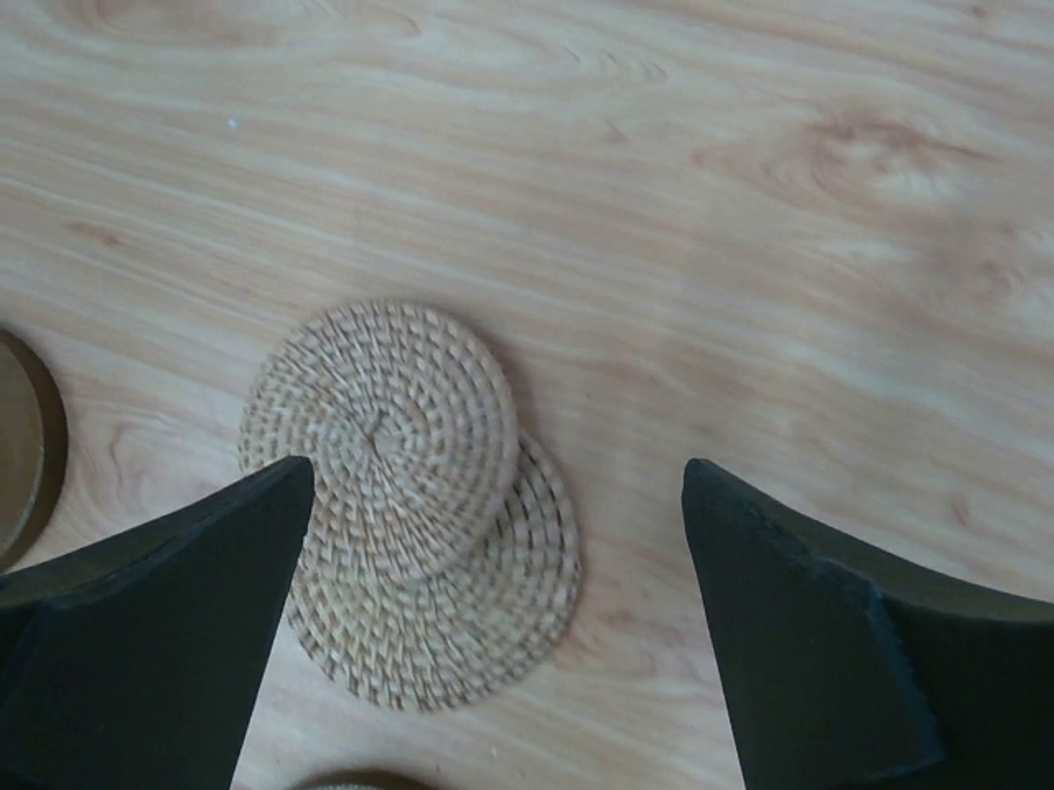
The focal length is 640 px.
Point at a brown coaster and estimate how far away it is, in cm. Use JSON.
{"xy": [35, 443], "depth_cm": 23.7}
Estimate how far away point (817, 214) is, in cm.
21.6
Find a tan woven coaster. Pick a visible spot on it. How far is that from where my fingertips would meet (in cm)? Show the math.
Where the fingertips would meet: at (494, 475), depth ~ 14.9 cm
Tan woven coaster: at (382, 390), depth ~ 22.3 cm
Forward = object depth - fingertip depth = 22.3 - 14.9 = 7.4 cm
Right of the fingertips ~ -4.2 cm
Down from the fingertips ~ -2.0 cm
Straight-line distance = sqrt(forward**2 + right**2 + down**2) = sqrt(7.4**2 + (-4.2)**2 + (-2.0)**2) = 8.7 cm
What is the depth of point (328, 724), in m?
0.221
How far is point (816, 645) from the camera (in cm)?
8.3
